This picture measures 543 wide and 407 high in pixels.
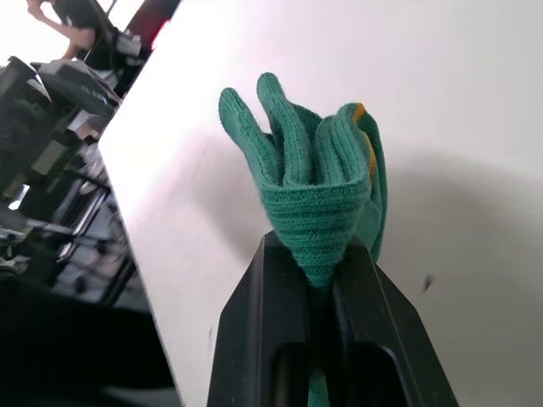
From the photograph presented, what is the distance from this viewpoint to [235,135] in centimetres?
8.4

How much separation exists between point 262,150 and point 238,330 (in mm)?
36

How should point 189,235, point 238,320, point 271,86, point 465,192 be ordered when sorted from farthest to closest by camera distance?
point 189,235 → point 465,192 → point 271,86 → point 238,320

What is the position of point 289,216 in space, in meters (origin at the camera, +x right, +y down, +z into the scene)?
(0.003, 0.002, 0.066)

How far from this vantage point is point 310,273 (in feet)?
0.223

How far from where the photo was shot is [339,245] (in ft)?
0.222

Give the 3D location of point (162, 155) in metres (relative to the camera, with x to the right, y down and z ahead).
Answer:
(-0.132, -0.058, 0.437)

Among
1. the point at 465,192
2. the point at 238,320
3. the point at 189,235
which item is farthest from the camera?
the point at 189,235

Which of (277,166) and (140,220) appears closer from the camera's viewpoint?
(277,166)

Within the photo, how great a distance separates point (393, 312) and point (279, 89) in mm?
61

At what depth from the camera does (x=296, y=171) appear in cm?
7.2

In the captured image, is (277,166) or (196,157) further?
(196,157)

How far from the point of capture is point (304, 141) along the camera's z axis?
7.9cm

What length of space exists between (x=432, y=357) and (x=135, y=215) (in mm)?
407

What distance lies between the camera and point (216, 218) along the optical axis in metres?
0.290

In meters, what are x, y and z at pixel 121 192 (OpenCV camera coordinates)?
(-0.206, -0.014, 0.495)

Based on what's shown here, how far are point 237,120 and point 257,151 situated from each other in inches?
0.45

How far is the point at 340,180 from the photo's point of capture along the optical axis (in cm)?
7.0

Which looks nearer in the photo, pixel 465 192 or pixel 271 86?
pixel 271 86

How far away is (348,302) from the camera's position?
0.061 meters

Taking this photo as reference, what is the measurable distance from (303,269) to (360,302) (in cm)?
1.2

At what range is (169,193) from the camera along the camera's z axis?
378mm
